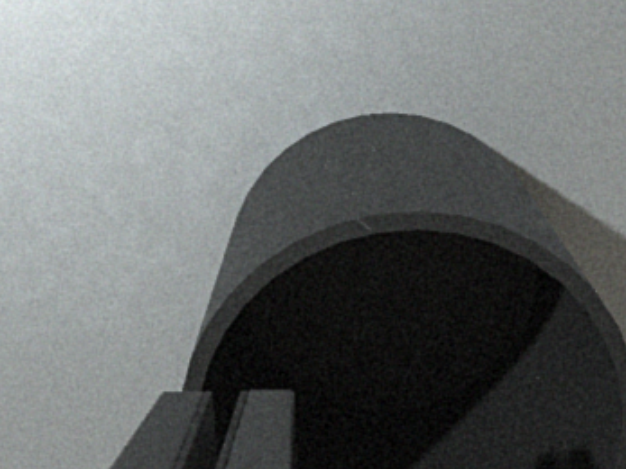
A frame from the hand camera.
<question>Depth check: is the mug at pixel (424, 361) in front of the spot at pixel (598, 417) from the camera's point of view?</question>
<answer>No.</answer>
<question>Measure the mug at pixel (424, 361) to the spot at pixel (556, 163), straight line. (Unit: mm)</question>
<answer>Around 58 millimeters.</answer>
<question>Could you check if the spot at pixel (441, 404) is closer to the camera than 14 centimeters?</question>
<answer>No.</answer>
